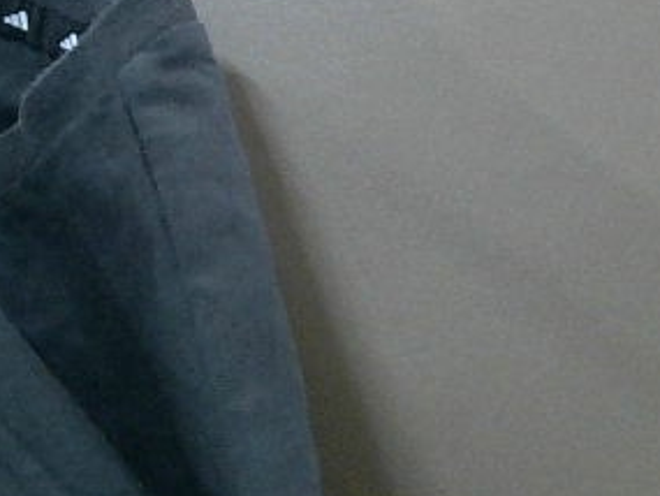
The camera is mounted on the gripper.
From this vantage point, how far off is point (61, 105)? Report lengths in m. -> around 0.237 m
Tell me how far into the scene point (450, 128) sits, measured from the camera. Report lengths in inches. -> around 9.5 in
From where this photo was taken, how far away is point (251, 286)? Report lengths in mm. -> around 213 mm
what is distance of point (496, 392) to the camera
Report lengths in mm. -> around 230 mm
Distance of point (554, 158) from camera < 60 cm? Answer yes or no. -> yes
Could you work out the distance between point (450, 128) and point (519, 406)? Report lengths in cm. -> around 6.1 cm
